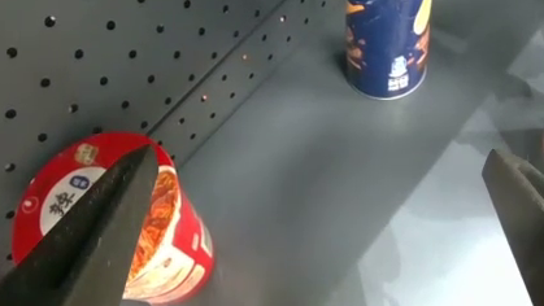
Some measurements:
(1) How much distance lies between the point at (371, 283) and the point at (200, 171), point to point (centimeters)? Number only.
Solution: 15.6
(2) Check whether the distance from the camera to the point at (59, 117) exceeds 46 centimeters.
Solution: no
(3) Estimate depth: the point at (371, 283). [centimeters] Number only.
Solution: 27.2
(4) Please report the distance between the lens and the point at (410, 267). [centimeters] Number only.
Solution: 27.3
